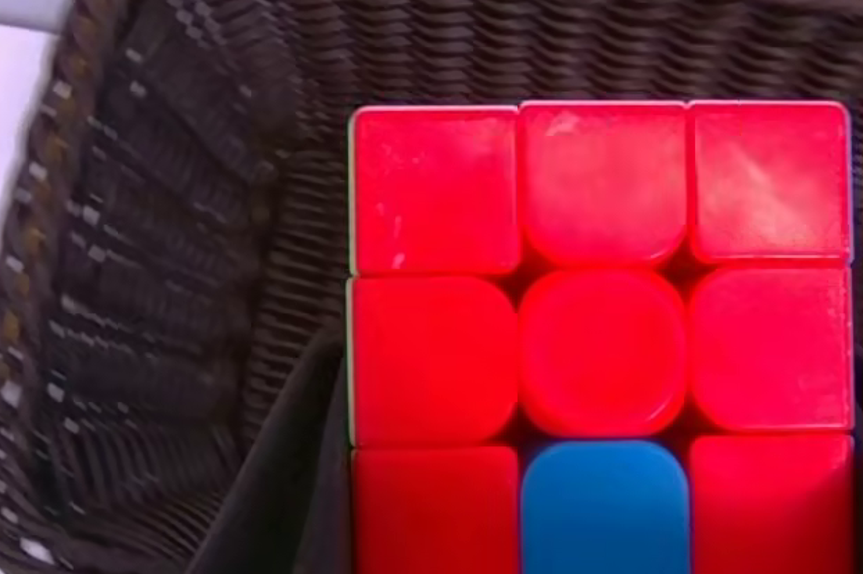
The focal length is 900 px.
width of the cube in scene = 0.8 inches.
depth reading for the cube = 4.2 inches.
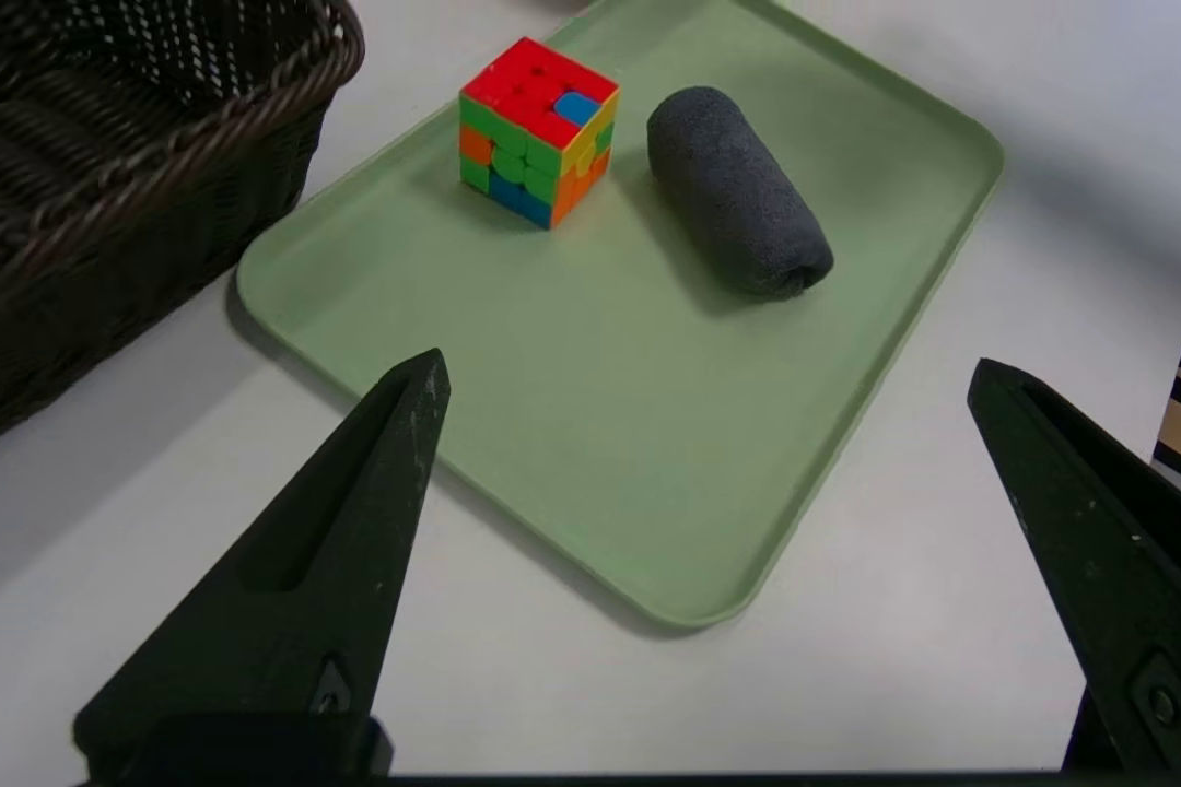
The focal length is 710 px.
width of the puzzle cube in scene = 3.3 inches.
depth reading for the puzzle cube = 12.3 inches.
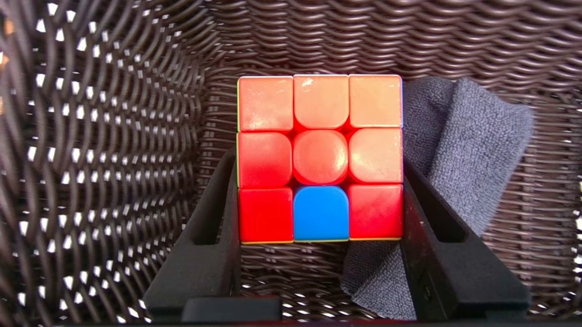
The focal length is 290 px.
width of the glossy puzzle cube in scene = 2.4 inches.
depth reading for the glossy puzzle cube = 4.1 inches.
